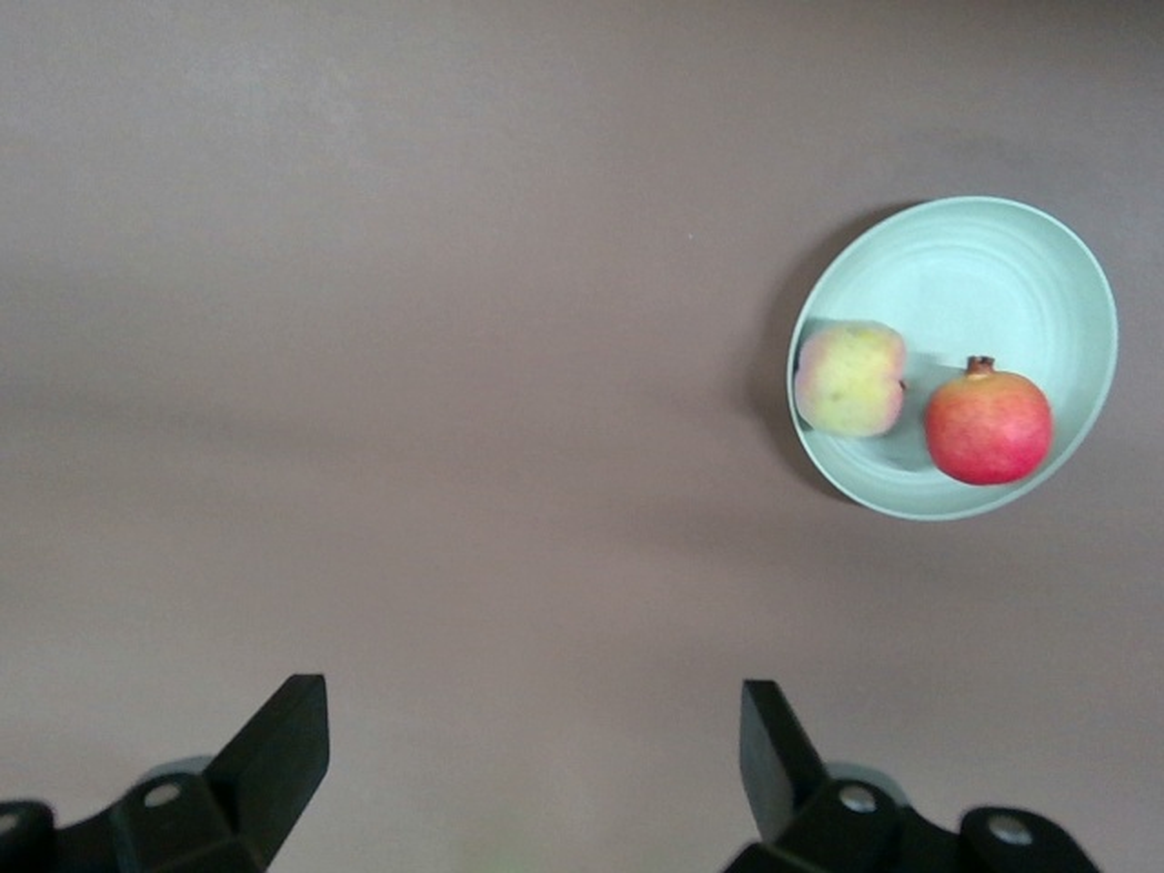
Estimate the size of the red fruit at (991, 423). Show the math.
True size ≈ 7.5 cm
Edge pixels: (943, 472), (1032, 383)
Size in pixels = √((1032 - 943)² + (472 - 383)²) = 126 px
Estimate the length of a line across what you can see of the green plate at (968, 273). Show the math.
True size ≈ 22.7 cm
Edge pixels: (831, 479), (1075, 235)
Size in pixels = √((1075 - 831)² + (479 - 235)²) = 345 px
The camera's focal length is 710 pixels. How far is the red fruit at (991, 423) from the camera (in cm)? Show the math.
Depth = focal length · true size / size in pixels = 710 · 7.5 / 126 = 42.3 cm
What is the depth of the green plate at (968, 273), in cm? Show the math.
Depth = focal length · true size / size in pixels = 710 · 22.7 / 345 = 46.7 cm
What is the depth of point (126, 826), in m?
0.099
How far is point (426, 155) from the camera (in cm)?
47.7
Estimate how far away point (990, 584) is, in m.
0.553
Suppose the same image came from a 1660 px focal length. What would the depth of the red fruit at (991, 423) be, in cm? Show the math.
Depth = focal length · true size / size in pixels = 1660 · 7.5 / 126 = 98.8 cm
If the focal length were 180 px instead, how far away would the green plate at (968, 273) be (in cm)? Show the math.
Depth = focal length · true size / size in pixels = 180 · 22.7 / 345 = 11.8 cm
